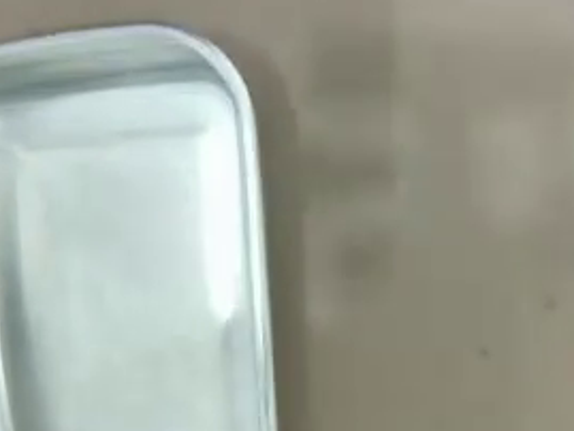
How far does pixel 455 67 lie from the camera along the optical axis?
0.761ft

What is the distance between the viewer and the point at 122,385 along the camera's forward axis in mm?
254

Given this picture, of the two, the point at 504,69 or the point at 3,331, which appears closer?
the point at 504,69

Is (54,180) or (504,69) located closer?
(504,69)

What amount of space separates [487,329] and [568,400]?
1.36 inches

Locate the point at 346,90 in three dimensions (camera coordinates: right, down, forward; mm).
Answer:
(18, -39, 239)

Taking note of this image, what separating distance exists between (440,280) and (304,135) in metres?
0.06

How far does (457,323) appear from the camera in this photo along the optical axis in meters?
0.23

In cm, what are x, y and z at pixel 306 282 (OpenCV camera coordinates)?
(0.6, 2.1, 24.2)

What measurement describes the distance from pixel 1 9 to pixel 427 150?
160 millimetres

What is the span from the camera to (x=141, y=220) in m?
0.25

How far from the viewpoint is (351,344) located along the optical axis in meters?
0.24

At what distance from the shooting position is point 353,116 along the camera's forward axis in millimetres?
238

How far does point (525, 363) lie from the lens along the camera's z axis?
0.747ft

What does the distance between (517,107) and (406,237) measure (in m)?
0.05

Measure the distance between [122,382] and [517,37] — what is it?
0.17 m

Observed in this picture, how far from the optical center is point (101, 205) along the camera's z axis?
25.3 centimetres

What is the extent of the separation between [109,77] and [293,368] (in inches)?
4.41

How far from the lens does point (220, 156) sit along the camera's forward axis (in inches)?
9.55

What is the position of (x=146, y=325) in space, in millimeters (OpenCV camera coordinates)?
(-47, 35, 251)
